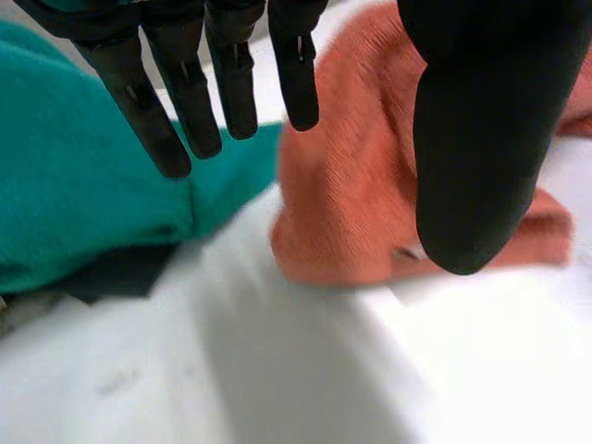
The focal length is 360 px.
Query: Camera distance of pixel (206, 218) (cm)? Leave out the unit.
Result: 30.6
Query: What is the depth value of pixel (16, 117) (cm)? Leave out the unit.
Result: 21.8
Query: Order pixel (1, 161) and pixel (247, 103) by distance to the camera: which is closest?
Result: pixel (247, 103)
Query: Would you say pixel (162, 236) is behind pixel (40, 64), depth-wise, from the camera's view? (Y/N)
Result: Y
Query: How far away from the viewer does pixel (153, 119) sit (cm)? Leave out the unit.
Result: 10.3
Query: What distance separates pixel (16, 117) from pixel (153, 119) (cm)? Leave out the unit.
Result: 17.6
